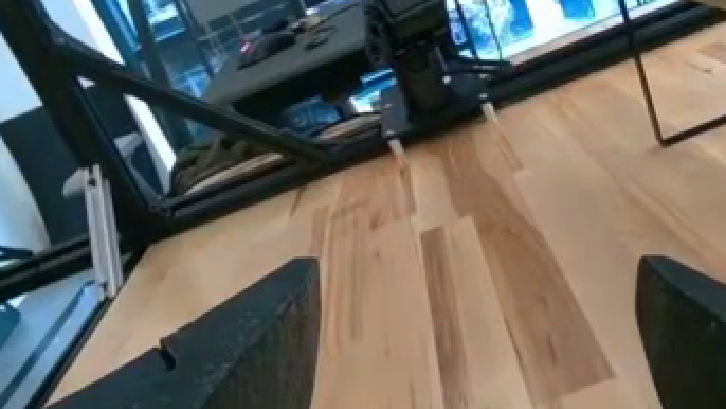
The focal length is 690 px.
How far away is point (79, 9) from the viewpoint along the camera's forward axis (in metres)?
3.57

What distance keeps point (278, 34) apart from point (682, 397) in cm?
142.8

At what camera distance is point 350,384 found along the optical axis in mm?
421

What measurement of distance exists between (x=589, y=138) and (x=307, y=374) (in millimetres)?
534

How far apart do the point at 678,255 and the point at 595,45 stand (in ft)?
1.43

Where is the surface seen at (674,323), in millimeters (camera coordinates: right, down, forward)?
(42, 16, 89)

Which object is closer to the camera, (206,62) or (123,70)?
(123,70)

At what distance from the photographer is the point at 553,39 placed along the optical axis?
848 millimetres

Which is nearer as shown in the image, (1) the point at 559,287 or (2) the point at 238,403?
(2) the point at 238,403

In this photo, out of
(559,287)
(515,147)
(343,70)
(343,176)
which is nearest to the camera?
(559,287)

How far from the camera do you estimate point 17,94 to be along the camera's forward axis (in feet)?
11.57

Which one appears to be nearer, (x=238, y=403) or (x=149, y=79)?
(x=238, y=403)

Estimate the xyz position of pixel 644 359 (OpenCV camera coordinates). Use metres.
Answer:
(0.140, 0.077, 0.334)

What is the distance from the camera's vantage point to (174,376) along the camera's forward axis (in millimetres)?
71

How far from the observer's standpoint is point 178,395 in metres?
0.07

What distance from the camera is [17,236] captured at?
12.176ft

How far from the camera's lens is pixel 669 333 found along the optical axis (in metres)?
0.09

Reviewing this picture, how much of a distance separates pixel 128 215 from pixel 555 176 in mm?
496

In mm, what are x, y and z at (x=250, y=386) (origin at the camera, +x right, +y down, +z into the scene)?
(-12, 20, 78)

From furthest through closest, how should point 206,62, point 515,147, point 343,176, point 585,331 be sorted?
point 206,62
point 343,176
point 515,147
point 585,331

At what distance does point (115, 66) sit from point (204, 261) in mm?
232

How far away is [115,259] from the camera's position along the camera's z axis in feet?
2.46

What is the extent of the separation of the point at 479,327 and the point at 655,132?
0.794ft
